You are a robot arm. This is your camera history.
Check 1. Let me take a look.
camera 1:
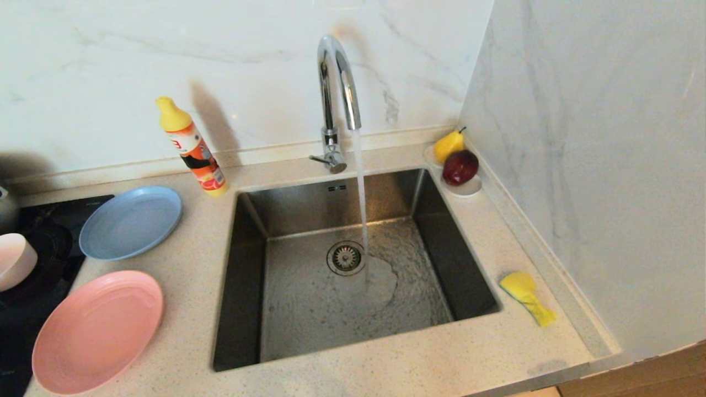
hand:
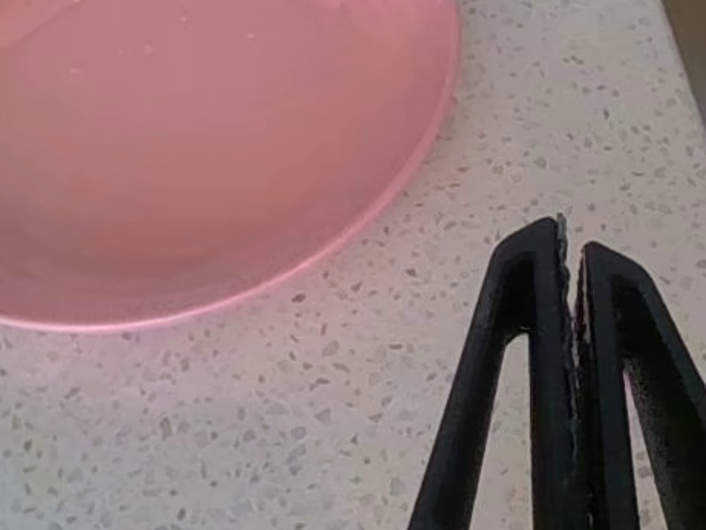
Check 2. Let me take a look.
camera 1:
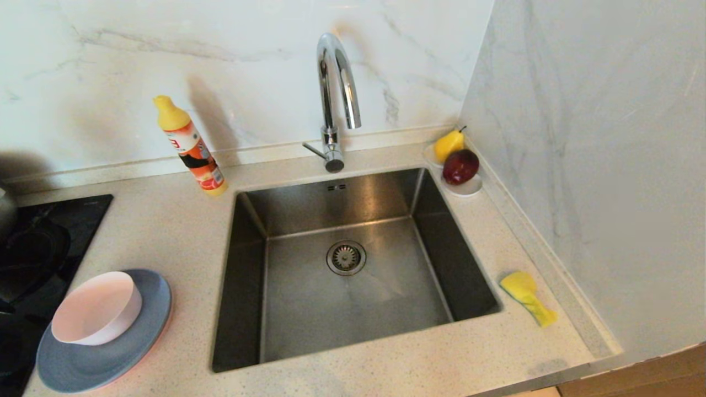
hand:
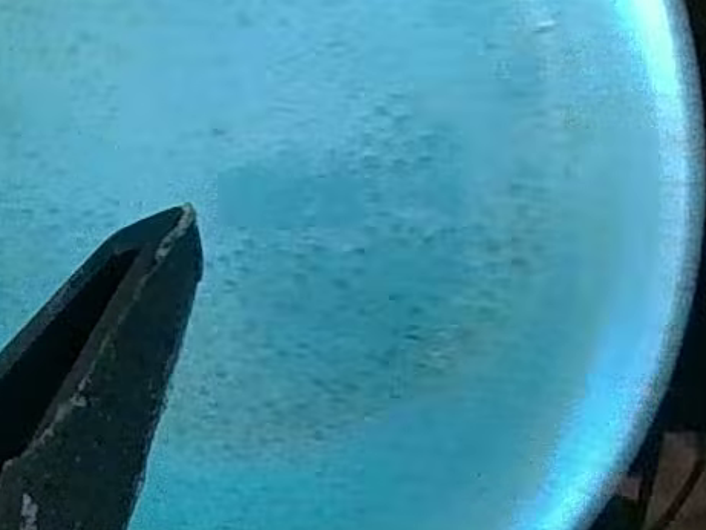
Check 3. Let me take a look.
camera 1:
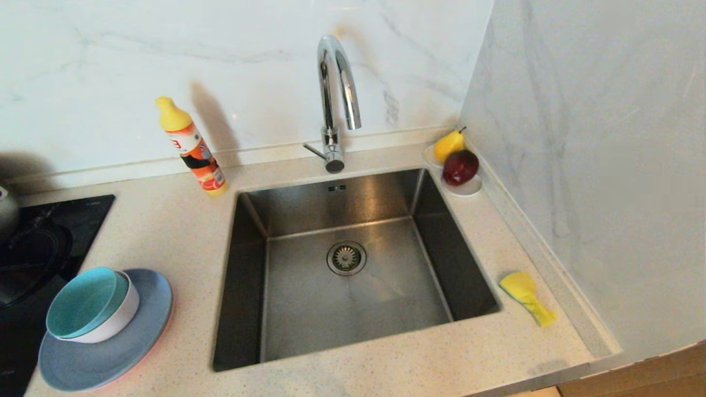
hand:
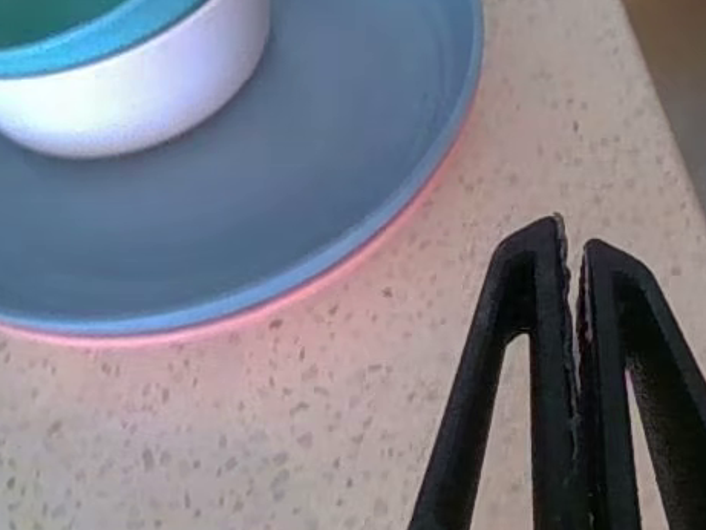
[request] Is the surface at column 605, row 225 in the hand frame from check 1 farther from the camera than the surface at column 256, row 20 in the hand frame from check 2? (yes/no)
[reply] Yes
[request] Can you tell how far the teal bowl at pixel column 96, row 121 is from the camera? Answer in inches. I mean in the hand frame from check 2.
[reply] 6.4 in
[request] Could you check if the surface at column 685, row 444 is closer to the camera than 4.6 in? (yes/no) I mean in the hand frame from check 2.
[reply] No
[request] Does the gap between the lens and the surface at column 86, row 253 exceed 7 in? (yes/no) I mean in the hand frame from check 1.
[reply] Yes
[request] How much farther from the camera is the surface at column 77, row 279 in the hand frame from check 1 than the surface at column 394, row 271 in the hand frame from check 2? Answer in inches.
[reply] 6.2 in
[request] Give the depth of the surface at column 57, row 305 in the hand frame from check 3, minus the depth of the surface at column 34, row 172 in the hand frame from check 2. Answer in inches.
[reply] 5.3 in
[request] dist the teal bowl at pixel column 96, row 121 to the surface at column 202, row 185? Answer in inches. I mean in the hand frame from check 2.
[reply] 0.8 in
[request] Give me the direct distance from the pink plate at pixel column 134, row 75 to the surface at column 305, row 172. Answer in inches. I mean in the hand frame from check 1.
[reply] 3.0 in
